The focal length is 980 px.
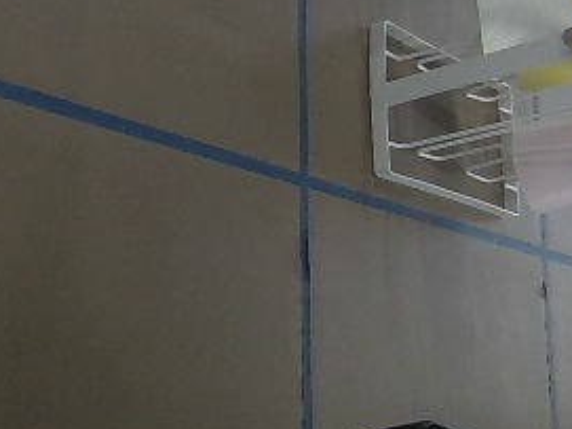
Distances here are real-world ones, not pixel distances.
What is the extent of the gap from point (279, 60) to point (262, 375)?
23.2 centimetres

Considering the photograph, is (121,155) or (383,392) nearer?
(121,155)

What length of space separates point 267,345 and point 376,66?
27.5 centimetres

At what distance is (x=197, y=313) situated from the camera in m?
0.623

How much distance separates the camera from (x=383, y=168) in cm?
81.5

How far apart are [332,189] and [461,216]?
197mm

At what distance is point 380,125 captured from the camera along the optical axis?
2.678 feet

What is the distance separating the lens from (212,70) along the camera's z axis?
669 mm

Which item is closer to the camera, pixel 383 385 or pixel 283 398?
pixel 283 398

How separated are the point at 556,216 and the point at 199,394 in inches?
22.99

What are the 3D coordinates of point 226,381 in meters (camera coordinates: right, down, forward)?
(-0.038, 0.108, 0.636)

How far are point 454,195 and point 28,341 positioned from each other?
48.4cm

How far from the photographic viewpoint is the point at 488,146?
979 mm

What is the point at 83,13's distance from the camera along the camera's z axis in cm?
58.2

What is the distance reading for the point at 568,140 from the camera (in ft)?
2.627

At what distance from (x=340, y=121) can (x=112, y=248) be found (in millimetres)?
271

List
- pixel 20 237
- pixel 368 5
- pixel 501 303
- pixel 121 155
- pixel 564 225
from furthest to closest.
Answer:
pixel 564 225, pixel 501 303, pixel 368 5, pixel 121 155, pixel 20 237

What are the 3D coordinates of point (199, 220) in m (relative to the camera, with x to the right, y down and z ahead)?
(-0.056, 0.004, 0.637)

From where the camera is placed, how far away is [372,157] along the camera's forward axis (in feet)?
2.665

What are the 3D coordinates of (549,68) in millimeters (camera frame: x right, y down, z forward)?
(212, -118, 838)

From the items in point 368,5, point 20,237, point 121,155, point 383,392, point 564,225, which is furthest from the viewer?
point 564,225

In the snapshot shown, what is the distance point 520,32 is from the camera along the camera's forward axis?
773 mm

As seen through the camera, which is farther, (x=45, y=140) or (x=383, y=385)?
(x=383, y=385)
